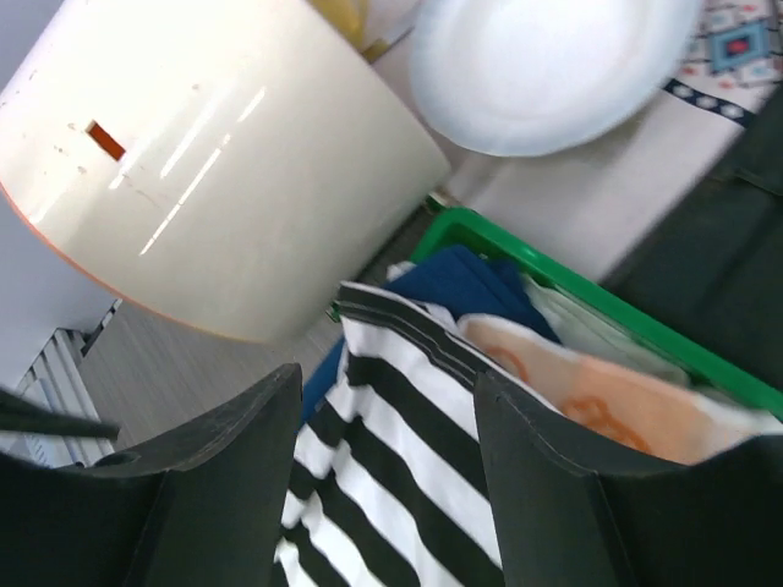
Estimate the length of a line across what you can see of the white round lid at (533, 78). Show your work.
Actual span ≈ 18.8 cm
Edges: (410, 78), (669, 78)
Apparent span = 669 - 410 = 259 px
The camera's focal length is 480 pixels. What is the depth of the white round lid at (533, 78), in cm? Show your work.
Distance = focal length × actual span / apparent span = 480 × 18.8 / 259 = 34.8 cm
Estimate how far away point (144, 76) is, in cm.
20.9
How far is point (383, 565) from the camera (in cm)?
25.1
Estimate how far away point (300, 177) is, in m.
0.248
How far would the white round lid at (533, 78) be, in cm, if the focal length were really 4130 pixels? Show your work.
Distance = focal length × actual span / apparent span = 4130 × 18.8 / 259 = 299.8 cm
